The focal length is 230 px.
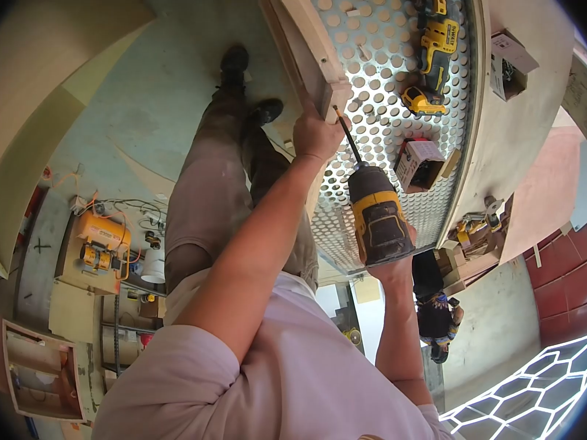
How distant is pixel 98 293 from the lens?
5.670 ft

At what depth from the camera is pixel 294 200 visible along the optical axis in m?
0.339

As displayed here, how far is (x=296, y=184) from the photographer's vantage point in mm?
353

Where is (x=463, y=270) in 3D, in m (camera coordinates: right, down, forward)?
(1.485, 0.440, 1.519)

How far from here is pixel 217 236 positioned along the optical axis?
38.1 cm

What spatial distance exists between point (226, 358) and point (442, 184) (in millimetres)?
834

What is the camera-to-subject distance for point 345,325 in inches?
167.45

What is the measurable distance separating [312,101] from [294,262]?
1.087 feet

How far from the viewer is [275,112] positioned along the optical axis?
947mm

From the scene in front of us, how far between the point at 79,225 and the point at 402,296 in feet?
6.460

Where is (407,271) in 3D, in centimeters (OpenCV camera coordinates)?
(16.3, 7.5, 28.9)

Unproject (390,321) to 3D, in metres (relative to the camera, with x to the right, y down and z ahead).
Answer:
(0.154, 0.159, 0.306)

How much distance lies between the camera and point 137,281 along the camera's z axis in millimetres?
2229

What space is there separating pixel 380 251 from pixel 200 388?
204 mm

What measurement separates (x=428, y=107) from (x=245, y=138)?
2.165 feet

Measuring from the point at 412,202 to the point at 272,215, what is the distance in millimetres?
668

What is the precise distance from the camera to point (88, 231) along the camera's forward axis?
1.165 metres

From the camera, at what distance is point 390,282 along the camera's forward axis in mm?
290
